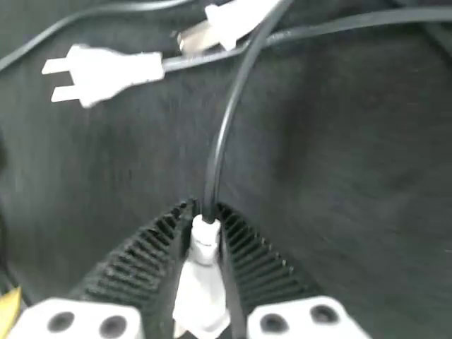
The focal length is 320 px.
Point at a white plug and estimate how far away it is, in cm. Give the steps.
Location: (102, 72)
Edges: (95, 48), (113, 95)
Span in pixels = sqrt((113 - 95)**2 + (95 - 48)**2) = 50 px
True span ~ 2.3 cm
Distance = focal length * true span / span in pixels = 320 * 2.3 / 50 = 14.7 cm
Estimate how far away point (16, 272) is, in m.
0.217
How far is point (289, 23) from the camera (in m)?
0.136
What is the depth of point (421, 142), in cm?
15.0
